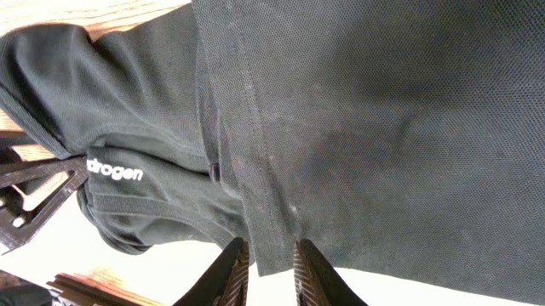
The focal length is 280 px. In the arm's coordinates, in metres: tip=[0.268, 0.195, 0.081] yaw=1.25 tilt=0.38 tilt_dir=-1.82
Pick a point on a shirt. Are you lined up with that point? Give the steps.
Shirt: pixel (358, 127)
Spot straight below the gripper: (320, 157)
Error right in the image ≈ 0.018 m
Error up in the image ≈ 0.021 m
Image right, in the arm's axes = (cos(yaw), sin(yaw)) = (cos(1.25), sin(1.25)) = (0.315, 0.949)
Image up, in the arm's axes = (-sin(yaw), cos(yaw)) = (-0.949, 0.315)
Move = error right × image right + error up × image up = 0.018 × (0.315, 0.949) + 0.021 × (-0.949, 0.315) = (-0.014, 0.024) m
Target = tip + move = (0.268, 0.195) + (-0.014, 0.024) = (0.254, 0.219) m
Distance to move = √((-0.014)² + 0.024²) = 0.028 m
Lined up (within 0.02 m)? 0.028 ≥ 0.02, so no
